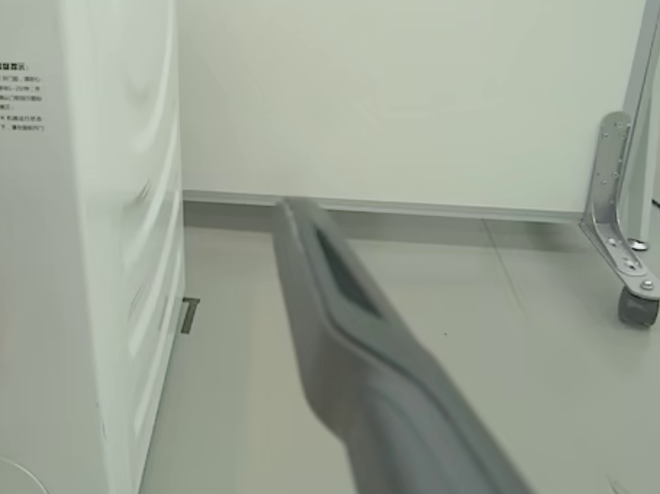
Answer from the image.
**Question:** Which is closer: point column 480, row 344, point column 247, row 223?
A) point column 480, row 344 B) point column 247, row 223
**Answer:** A

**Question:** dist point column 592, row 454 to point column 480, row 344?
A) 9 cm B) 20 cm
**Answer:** B

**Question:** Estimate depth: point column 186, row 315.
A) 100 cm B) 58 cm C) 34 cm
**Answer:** A

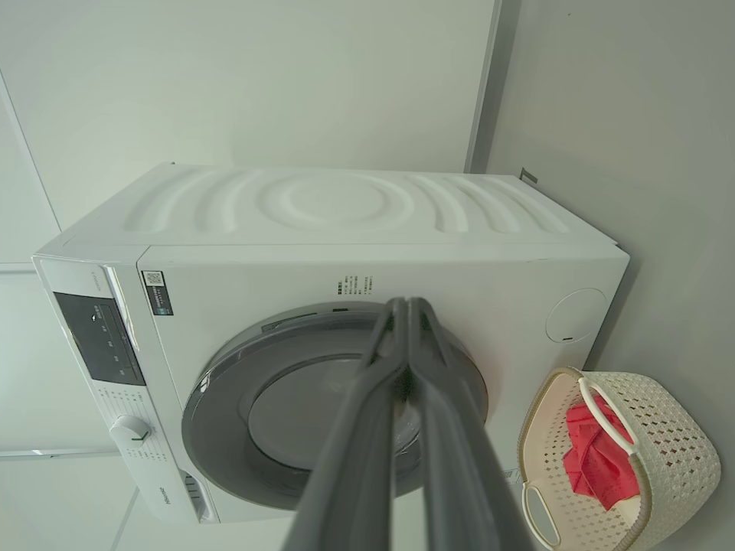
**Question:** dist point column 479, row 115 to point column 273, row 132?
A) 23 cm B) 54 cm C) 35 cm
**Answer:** B

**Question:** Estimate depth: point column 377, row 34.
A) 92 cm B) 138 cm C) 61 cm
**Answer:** A

